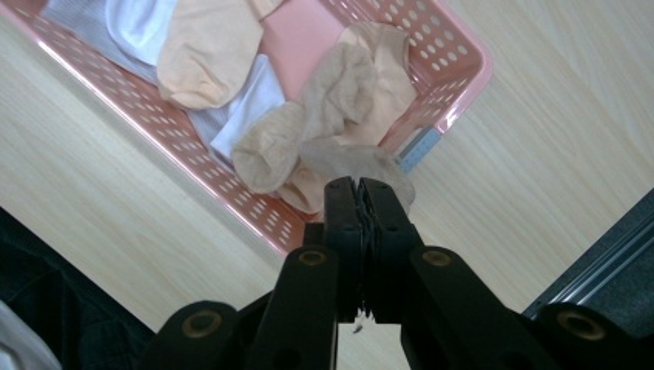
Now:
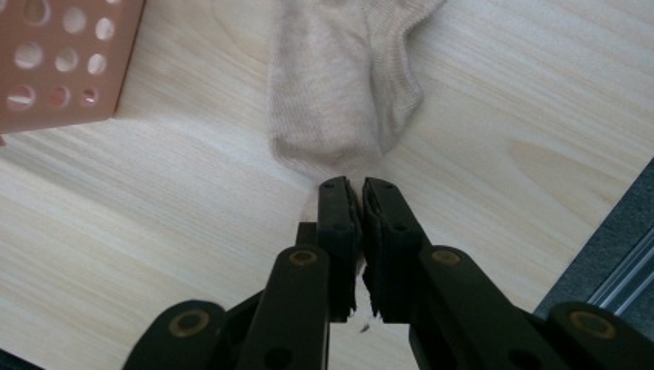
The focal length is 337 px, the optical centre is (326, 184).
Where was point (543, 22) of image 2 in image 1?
[497, 249]
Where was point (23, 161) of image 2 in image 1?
[235, 228]
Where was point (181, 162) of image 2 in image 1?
hidden
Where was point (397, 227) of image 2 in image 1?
on the gripper
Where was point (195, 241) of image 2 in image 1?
hidden
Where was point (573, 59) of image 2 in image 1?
[503, 266]
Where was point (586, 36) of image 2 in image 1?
[510, 259]
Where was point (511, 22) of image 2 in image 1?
[486, 245]
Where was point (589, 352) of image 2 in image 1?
on the gripper
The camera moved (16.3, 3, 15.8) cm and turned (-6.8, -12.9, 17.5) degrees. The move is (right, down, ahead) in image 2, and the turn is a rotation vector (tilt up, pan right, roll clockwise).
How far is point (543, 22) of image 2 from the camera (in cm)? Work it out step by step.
Same point in image 1: (497, 249)
Lens distortion: small
Without the rotation = (497, 249) rotated by (6.8, 12.9, -17.5) degrees = (612, 141)
Shift in y = 141 - 22 = 119 px
Pixels from centre = 141 - 184 = -43 px
Depth = (focal length × move down - pixels from centre × move ahead) / shift = (337 × 3 - (-43) × 15.8) / 119 = (1011 - (-679.4)) / 119 = 1690.4 / 119 = 14.2 cm
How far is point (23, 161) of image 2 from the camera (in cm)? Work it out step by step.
Same point in image 1: (235, 228)
Lens distortion: small
Without the rotation = (235, 228) rotated by (6.8, 12.9, -17.5) degrees = (323, 200)
Shift in x = 323 - 23 = 300 px
Pixels from centre = 323 - 326 = -3 px
Depth = (focal length × move right - pixels from centre × move ahead) / shift = (337 × 16.3 - (-3) × 15.8) / 300 = (5493.1 - (-47.4)) / 300 = 5540.5 / 300 = 18.5 cm
